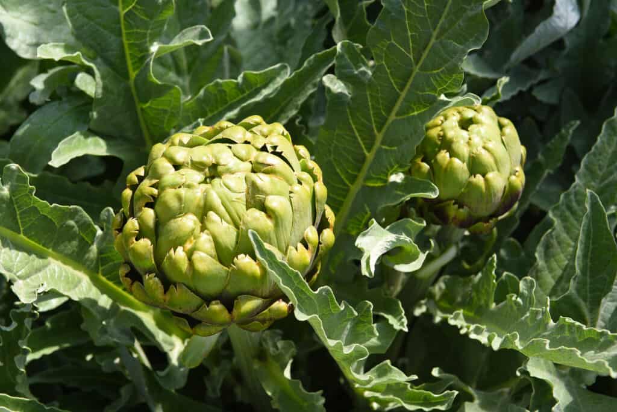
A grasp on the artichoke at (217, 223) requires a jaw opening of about 4.4 inches.
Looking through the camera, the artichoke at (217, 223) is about 24.1 inches away.
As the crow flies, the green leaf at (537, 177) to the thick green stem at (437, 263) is 3.9 inches.
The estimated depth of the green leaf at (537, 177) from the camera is 31.0 inches.
